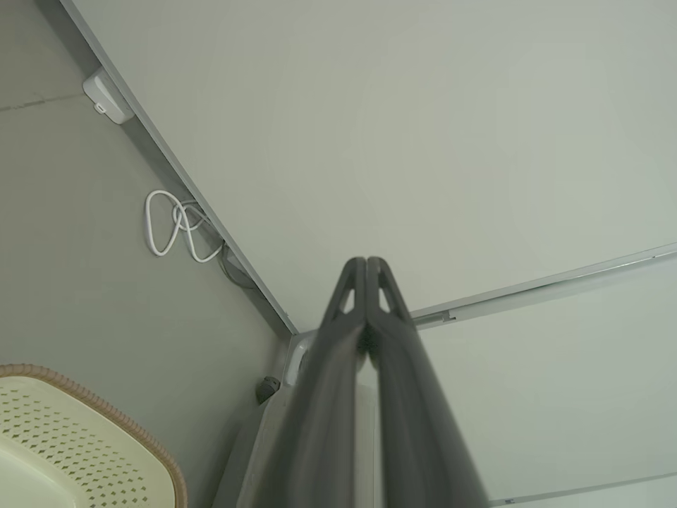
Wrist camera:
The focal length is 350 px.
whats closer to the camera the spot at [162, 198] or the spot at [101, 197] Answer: The spot at [101, 197]
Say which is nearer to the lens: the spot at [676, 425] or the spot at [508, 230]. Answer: The spot at [508, 230]
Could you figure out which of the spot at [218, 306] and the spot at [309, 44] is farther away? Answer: The spot at [218, 306]
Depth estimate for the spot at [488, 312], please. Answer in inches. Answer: 34.1 inches
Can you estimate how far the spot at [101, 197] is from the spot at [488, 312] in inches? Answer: 34.7 inches
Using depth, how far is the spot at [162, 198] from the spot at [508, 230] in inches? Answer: 30.3 inches
